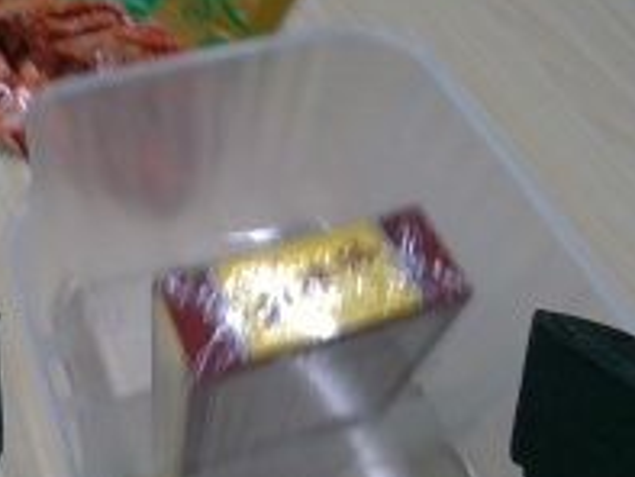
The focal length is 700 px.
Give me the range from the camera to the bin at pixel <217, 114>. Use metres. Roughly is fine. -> About 0.24 m.
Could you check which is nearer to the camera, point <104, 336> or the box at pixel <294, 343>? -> The box at pixel <294, 343>.
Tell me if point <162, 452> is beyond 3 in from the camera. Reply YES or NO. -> YES.
